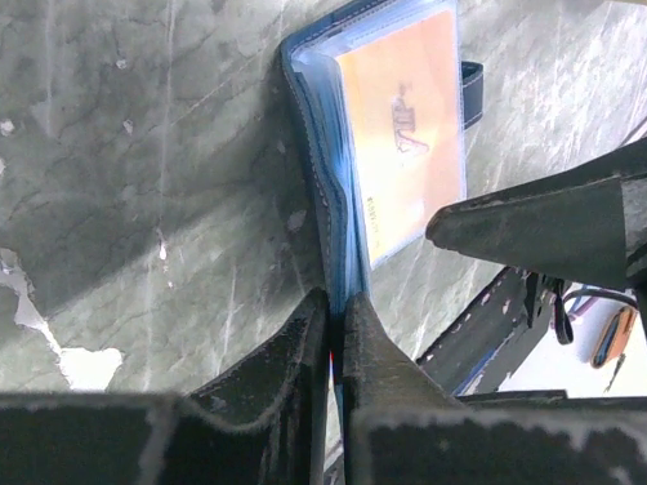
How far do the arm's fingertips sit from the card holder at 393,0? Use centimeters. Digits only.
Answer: 10.5
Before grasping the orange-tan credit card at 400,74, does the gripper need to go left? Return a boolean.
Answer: False
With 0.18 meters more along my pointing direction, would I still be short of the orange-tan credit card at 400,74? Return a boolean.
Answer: False
